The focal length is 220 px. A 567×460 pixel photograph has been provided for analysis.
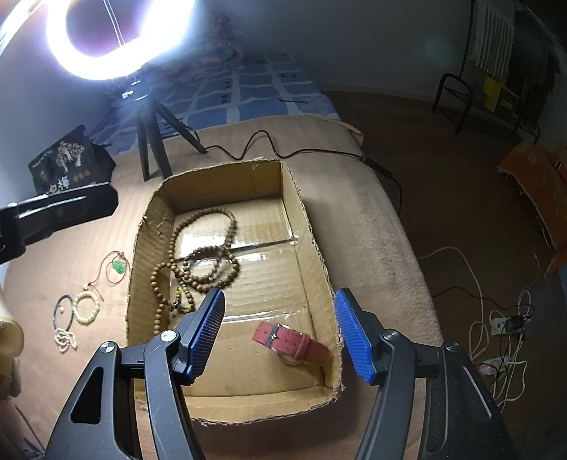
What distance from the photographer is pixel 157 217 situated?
245 millimetres

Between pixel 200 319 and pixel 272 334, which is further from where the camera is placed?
pixel 272 334

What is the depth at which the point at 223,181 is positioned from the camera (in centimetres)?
27.5

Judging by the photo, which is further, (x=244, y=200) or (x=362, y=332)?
(x=244, y=200)

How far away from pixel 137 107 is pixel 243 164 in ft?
0.62

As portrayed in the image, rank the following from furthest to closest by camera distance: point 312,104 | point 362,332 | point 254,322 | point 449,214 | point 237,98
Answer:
point 449,214 > point 237,98 > point 312,104 > point 254,322 > point 362,332

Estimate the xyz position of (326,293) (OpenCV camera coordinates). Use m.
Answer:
(0.035, 0.051, 0.173)

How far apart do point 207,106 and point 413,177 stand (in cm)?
82.9

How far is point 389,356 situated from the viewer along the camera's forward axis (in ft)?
0.21

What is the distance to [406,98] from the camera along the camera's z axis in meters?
1.36

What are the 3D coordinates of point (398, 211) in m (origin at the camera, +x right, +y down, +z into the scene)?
(0.401, -0.066, 0.703)

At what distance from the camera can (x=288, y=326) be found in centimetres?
20.2

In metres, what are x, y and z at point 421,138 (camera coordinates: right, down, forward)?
(0.778, -0.519, 1.001)

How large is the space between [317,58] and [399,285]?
1.56 metres

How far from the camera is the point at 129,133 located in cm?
52.8

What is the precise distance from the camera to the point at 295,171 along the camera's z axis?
34.2 centimetres

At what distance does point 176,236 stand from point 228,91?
611mm

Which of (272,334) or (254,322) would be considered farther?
(254,322)

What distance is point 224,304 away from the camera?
113mm

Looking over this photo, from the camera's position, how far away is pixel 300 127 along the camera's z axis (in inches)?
16.63

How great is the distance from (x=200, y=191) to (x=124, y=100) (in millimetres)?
1001

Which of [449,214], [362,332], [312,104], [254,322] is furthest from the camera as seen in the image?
[449,214]

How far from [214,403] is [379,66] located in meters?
1.87
